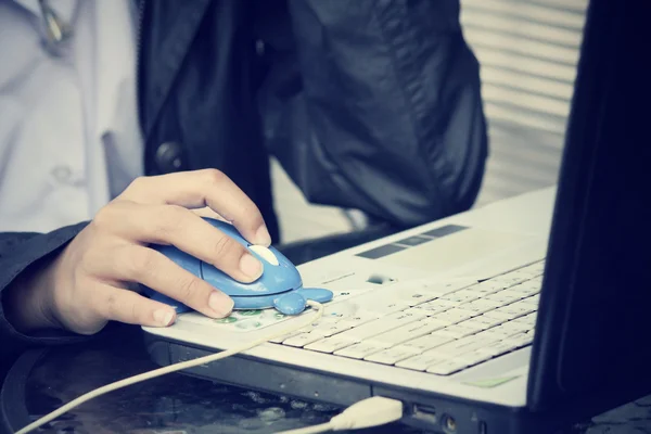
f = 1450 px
(1) Find the distance between the laptop keyboard and the camera.
Solution: It's about 81.0 centimetres away.
(2) Please estimate the real-world length of the blue computer mouse, taking its longest visible dimension.
Solution: Maybe 10.7 centimetres.
(3) Need depth of the blue computer mouse from the camera.
Solution: Depth: 83.9 centimetres.
